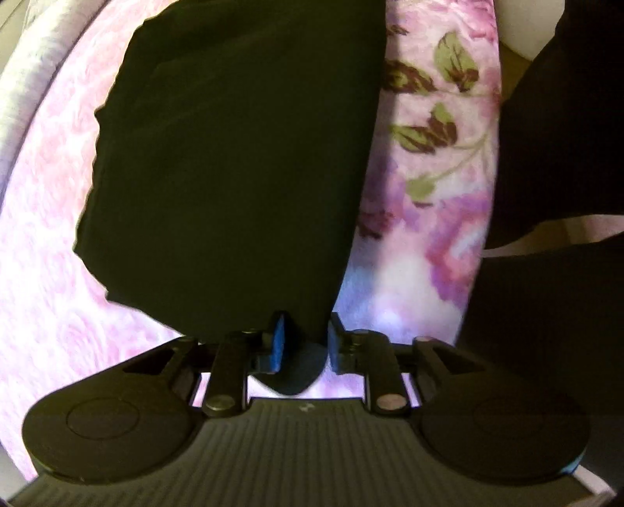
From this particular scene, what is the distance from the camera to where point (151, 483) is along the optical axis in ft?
0.11

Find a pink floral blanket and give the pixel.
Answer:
(441, 218)
